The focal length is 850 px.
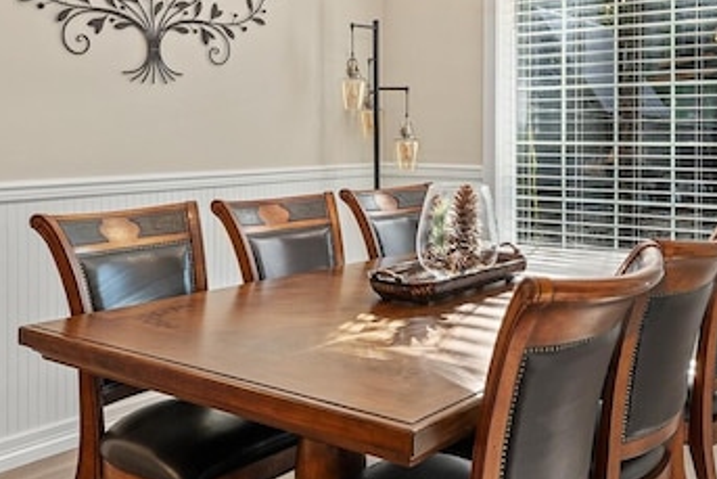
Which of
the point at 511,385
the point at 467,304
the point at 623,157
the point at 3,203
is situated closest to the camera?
the point at 511,385

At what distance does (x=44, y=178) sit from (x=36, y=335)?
159 centimetres

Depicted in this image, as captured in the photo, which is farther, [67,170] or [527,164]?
[527,164]

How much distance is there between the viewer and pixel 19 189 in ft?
11.0

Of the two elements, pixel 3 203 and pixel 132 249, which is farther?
pixel 3 203

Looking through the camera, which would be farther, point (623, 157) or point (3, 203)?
point (623, 157)

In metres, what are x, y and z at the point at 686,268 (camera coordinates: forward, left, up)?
(1.74, -0.69, -0.06)

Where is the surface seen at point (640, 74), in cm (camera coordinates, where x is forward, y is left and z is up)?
(394, -135, 79)

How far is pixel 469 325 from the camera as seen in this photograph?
2037 millimetres

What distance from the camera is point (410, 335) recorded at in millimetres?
1938

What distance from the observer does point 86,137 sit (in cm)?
357

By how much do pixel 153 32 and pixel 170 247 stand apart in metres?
1.48

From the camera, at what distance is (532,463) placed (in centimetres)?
145

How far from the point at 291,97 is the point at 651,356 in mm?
2908

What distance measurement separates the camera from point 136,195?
3.75m

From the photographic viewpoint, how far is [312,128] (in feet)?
14.7

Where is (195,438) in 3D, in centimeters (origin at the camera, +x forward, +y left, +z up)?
(216, 39, -48)

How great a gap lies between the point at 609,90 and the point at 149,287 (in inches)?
99.8

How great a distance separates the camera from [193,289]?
264 cm

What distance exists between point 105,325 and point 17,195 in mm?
1489

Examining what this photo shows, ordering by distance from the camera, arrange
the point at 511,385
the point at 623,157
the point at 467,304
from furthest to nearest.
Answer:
1. the point at 623,157
2. the point at 467,304
3. the point at 511,385

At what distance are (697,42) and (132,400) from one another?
2966mm

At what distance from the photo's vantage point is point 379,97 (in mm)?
4793
